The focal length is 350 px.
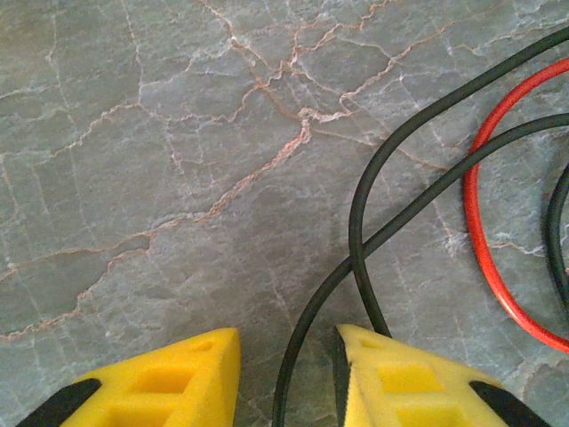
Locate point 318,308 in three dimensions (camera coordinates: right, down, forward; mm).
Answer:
(10, 25, 94)

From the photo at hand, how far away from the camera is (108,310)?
0.093m

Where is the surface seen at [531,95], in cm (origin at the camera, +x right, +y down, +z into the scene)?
(7.2, -3.4, 10.0)

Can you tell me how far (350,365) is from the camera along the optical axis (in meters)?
0.069

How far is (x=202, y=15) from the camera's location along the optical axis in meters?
0.097

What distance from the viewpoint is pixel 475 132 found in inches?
3.88

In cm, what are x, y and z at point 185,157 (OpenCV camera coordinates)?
(-2.6, -1.5, 9.5)

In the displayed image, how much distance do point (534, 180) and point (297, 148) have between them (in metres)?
0.069

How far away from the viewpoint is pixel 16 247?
9.3 centimetres

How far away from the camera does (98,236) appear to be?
0.308 feet

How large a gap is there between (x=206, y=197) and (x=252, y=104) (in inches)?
1.13

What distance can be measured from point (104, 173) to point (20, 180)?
2.3cm

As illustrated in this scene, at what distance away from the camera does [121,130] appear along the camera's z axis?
95 mm

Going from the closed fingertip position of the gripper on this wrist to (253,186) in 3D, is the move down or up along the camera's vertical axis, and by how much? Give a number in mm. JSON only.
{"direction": "up", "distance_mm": 42}

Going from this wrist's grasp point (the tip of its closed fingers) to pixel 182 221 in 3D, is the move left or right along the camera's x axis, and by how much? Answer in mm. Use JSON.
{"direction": "left", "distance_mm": 28}

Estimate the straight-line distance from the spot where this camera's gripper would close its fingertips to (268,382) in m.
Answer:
0.012

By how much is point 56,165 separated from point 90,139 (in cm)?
1.2

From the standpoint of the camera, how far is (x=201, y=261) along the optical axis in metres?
0.095

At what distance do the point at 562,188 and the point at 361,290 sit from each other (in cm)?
6.2

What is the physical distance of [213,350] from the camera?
7.7 cm

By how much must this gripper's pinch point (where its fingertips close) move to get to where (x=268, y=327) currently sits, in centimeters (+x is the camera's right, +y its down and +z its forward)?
(-0.4, -0.4, 0.1)

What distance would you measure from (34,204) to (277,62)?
0.252ft
